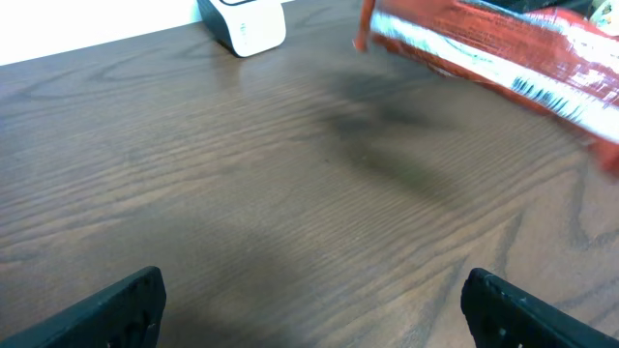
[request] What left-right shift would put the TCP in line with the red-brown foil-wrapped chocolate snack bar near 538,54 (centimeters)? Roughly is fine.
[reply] 10 cm right.
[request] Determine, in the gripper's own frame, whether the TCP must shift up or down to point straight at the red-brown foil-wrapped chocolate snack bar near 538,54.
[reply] Shift up.
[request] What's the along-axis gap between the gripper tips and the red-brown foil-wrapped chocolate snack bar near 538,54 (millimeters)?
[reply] Still 75 mm.
